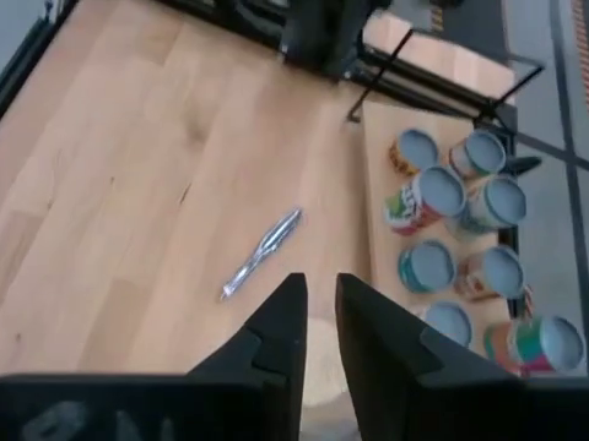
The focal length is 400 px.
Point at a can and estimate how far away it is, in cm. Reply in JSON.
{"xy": [427, 200], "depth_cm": 45.3}
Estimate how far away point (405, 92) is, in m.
0.649
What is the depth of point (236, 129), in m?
0.558
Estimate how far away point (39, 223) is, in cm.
44.5
